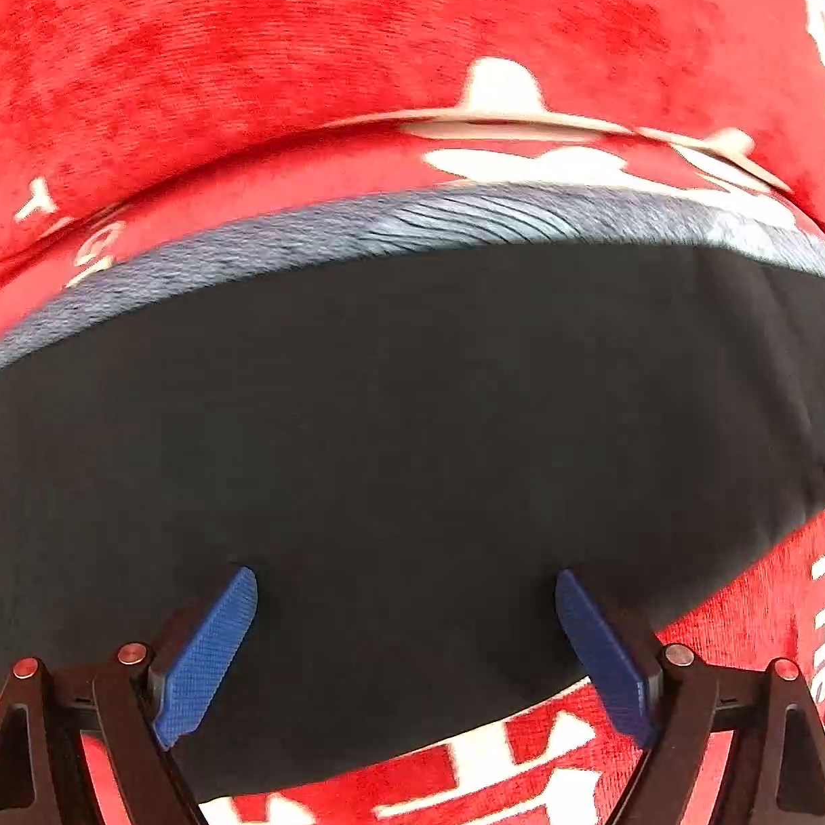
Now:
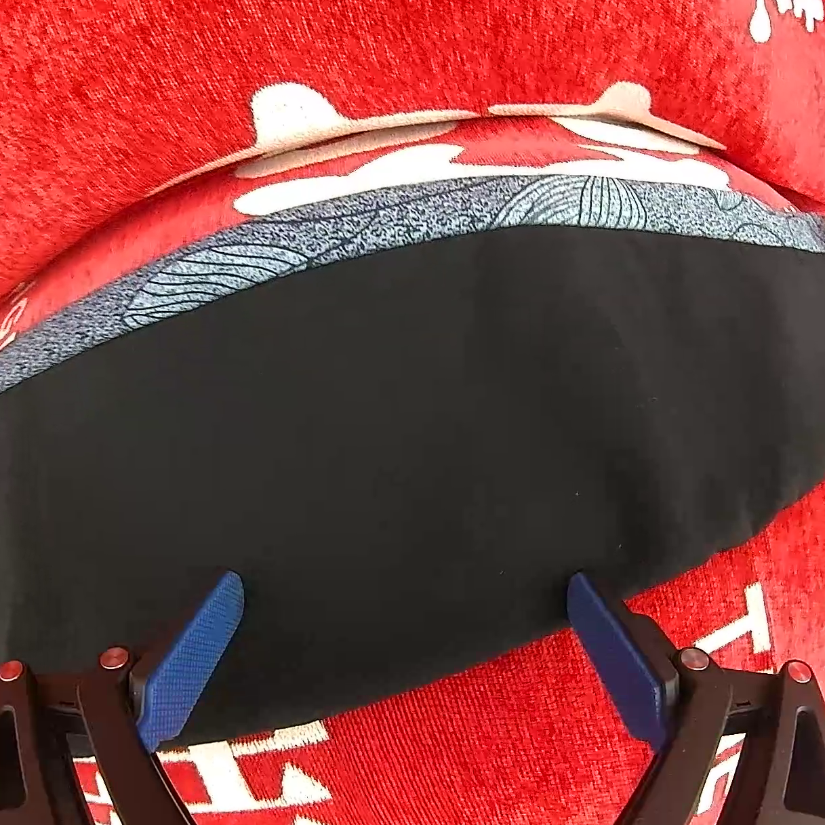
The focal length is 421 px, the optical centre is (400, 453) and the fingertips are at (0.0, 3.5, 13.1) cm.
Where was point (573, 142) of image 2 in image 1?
[691, 169]
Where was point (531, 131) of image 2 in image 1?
[659, 152]
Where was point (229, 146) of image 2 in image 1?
[438, 99]
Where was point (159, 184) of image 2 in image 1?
[350, 117]
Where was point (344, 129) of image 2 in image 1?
[532, 116]
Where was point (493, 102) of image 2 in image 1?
[645, 125]
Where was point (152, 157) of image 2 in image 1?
[359, 86]
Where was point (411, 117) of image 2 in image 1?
[586, 122]
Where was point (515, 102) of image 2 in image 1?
[660, 129]
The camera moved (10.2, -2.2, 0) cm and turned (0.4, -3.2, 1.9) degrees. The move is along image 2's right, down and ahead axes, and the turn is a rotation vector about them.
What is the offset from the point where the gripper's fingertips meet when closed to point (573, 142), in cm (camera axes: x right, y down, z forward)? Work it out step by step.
In image 1: (691, 169)
Lens distortion: too large to triangulate
Estimated depth ≈ 17.2 cm
Right of the camera ≈ 9.6 cm
Down from the camera ≈ -17.3 cm
Offset = (right, down, depth) - fingertips = (9.6, -17.3, 17.2) - (0.0, 3.5, 13.1) = (9.6, -20.8, 4.1) cm
Would the fingertips close on that exact spot? no
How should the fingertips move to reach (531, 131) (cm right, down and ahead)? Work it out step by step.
In image 1: (659, 152)
Lens distortion: too large to triangulate
Estimated depth ≈ 17.4 cm
Right of the camera ≈ 7.2 cm
Down from the camera ≈ -17.8 cm
Offset = (right, down, depth) - fingertips = (7.2, -17.8, 17.4) - (0.0, 3.5, 13.1) = (7.2, -21.3, 4.3) cm
Would the fingertips close on that exact spot? no
